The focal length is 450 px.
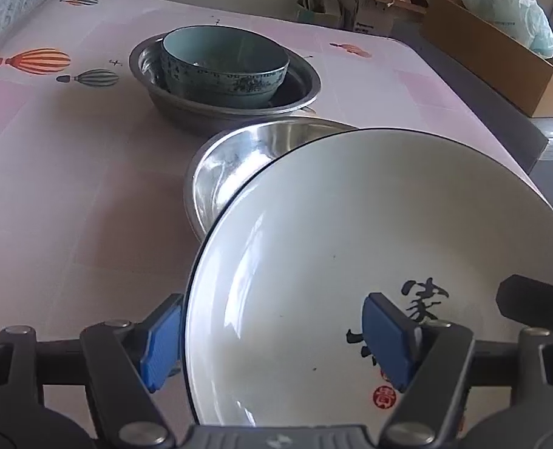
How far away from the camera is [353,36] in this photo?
65.3cm

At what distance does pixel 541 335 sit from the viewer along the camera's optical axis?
0.087m

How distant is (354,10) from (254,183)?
5.281 feet

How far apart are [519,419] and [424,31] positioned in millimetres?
1101

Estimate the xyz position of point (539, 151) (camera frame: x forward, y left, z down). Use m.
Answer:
(0.771, -0.515, -0.135)

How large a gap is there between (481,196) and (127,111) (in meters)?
0.300

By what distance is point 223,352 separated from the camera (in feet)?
0.497

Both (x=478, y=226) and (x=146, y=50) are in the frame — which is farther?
(x=146, y=50)

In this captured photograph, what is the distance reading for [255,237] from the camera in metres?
0.171

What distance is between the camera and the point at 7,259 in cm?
23.6

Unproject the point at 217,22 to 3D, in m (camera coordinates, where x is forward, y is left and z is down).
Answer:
(0.584, 0.083, -0.280)

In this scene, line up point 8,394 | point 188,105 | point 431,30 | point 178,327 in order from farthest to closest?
point 431,30 → point 188,105 → point 178,327 → point 8,394

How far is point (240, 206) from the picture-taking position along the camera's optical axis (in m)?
0.166

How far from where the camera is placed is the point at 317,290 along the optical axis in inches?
7.03

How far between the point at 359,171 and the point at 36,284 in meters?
0.186

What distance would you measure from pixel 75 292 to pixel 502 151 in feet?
1.520

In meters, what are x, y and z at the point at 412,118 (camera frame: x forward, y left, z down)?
(0.479, -0.151, -0.116)

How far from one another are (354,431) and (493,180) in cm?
16.3

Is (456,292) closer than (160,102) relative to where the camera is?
Yes

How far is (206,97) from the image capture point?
343mm

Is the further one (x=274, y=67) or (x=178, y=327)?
(x=274, y=67)

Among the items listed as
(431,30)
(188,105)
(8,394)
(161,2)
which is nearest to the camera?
(8,394)

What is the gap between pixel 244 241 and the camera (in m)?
0.168
